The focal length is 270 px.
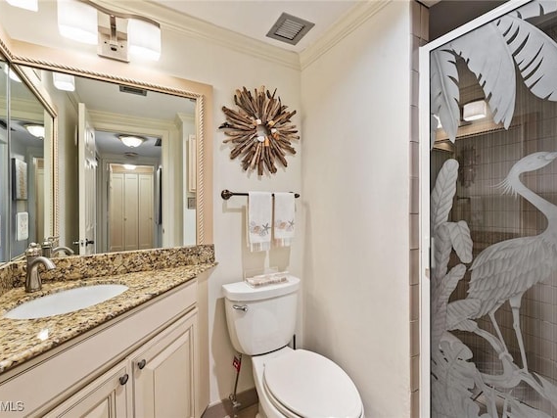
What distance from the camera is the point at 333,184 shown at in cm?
163

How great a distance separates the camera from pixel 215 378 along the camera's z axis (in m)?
1.59

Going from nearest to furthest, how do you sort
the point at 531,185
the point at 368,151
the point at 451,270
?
the point at 531,185
the point at 451,270
the point at 368,151

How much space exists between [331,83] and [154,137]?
1095 millimetres

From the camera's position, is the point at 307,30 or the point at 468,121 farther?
the point at 307,30

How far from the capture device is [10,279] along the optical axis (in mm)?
1067

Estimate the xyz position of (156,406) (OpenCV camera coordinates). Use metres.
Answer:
(-0.51, 0.82, 1.08)

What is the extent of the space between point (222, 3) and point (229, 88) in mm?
414

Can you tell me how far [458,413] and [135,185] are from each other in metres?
1.83

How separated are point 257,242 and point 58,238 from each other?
101cm

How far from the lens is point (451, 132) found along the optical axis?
3.74 feet

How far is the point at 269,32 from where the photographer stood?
1.59 metres

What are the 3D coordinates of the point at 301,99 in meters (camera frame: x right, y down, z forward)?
(0.16, -0.78, 1.88)

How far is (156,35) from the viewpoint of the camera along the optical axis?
133 cm

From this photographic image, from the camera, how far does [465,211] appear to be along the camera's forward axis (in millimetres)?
1112

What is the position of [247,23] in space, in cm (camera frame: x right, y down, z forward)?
(-18, -106, 151)

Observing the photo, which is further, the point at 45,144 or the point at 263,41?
the point at 263,41

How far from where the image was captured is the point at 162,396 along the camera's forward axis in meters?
1.11

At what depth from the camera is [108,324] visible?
0.84m

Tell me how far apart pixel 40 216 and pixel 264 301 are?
117cm

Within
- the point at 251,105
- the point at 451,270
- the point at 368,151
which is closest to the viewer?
the point at 451,270

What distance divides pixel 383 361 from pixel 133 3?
220 cm

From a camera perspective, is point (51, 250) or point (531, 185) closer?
point (531, 185)
